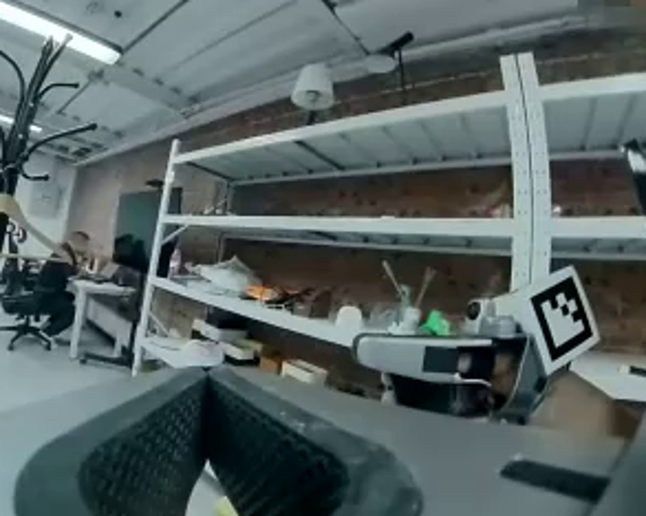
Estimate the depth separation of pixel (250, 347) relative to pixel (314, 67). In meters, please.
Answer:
Approximately 0.45 meters.
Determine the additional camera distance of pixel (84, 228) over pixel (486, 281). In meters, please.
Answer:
Approximately 2.51 meters.
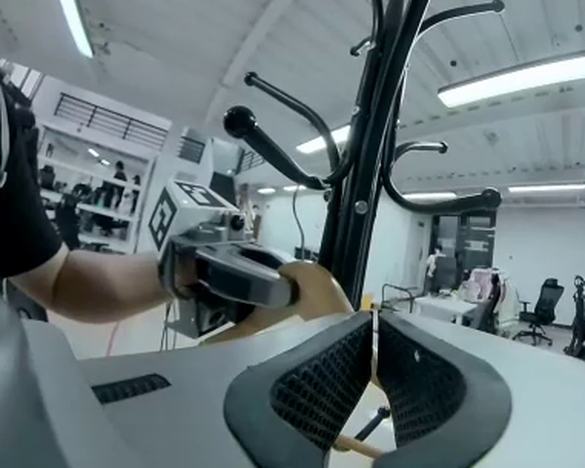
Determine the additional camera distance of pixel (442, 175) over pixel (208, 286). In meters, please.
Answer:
Approximately 3.54 meters.
